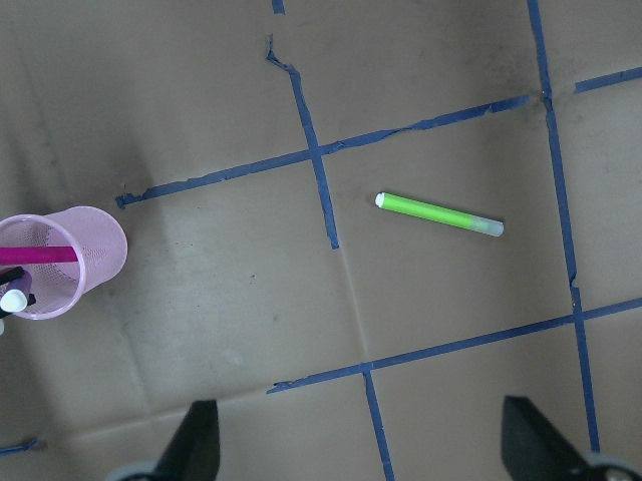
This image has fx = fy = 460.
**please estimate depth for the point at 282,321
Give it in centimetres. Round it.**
50

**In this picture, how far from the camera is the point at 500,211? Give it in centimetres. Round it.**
48

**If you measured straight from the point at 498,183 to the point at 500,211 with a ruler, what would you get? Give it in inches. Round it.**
1

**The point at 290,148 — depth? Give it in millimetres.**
467

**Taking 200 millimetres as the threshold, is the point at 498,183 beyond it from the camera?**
yep

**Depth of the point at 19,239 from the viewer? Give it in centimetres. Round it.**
42

